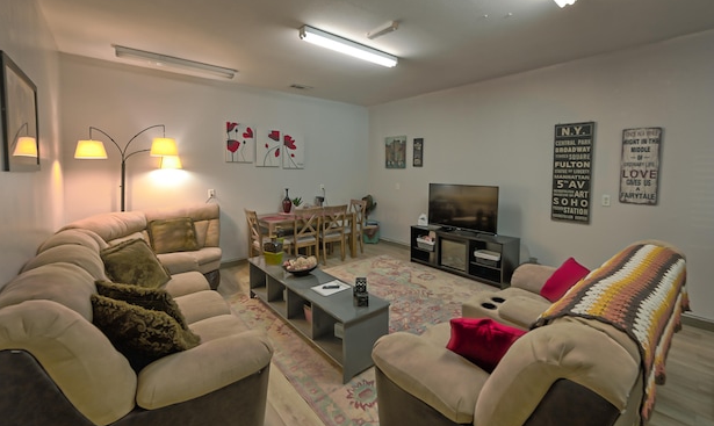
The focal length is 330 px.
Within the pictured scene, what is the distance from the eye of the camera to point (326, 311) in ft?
7.67

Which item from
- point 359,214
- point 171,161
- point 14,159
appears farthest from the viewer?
point 359,214

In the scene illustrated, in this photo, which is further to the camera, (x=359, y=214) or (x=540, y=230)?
(x=359, y=214)

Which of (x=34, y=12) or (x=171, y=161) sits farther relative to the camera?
(x=171, y=161)

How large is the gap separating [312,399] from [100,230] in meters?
2.28

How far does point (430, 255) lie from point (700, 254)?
272 cm

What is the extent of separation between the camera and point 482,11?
98.4 inches

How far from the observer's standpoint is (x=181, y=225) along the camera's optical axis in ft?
12.3

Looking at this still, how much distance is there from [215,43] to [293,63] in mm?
859

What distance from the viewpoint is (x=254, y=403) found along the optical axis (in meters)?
1.53

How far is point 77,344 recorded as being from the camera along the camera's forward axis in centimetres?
107

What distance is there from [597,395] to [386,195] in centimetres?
539

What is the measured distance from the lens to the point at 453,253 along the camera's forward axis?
4509mm

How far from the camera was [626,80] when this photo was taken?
335cm

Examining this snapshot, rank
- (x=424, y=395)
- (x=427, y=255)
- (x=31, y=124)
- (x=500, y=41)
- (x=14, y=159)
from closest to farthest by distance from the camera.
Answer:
(x=424, y=395), (x=14, y=159), (x=31, y=124), (x=500, y=41), (x=427, y=255)

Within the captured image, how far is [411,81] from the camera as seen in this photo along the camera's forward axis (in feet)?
14.9

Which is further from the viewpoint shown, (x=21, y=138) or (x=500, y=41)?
(x=500, y=41)

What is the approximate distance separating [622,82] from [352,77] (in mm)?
2915

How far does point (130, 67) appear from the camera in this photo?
3.89m

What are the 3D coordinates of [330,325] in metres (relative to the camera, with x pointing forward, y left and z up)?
(2.68, 0.22, -0.92)

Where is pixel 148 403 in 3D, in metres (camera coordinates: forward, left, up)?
(1.23, 0.79, -0.72)

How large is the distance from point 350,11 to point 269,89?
2.84 m

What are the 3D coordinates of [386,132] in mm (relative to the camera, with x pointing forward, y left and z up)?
(6105, -533, 1477)
